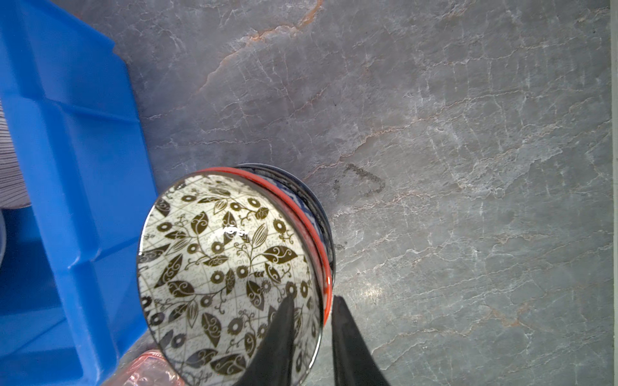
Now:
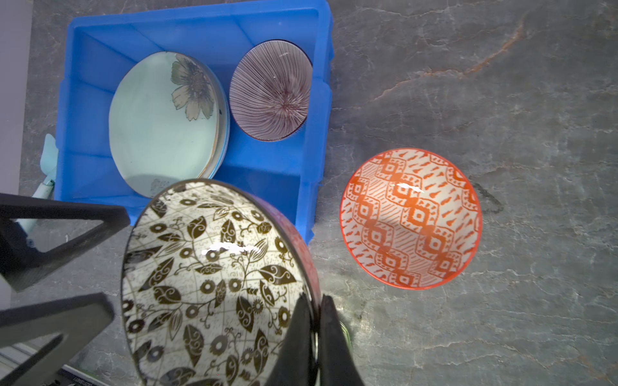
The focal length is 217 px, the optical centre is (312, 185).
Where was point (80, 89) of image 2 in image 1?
out of view
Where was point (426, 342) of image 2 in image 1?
hidden
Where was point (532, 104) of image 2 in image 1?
[383, 49]
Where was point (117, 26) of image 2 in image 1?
out of view
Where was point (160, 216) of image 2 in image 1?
moved
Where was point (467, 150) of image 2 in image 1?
[329, 127]
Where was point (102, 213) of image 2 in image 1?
moved
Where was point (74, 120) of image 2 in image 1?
out of view
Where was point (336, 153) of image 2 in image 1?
[175, 177]
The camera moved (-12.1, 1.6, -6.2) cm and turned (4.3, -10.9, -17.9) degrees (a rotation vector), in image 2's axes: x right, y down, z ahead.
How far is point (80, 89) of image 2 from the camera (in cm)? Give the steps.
In image 1: out of view, so can't triangulate
Depth ≈ 30.5 cm
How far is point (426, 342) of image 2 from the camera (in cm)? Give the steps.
In image 1: hidden, so can't triangulate
Depth ≈ 27.5 cm
